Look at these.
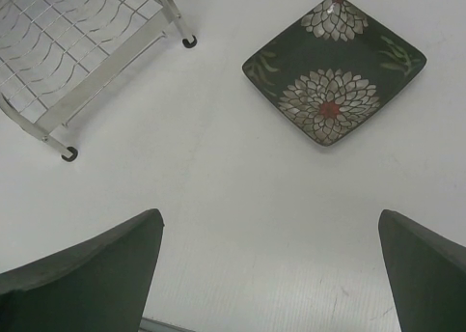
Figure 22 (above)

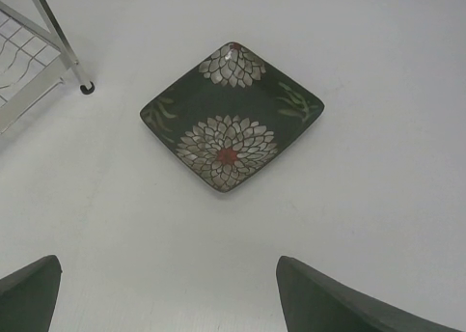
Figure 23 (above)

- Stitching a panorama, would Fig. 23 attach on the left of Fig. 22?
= no
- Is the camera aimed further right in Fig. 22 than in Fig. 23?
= no
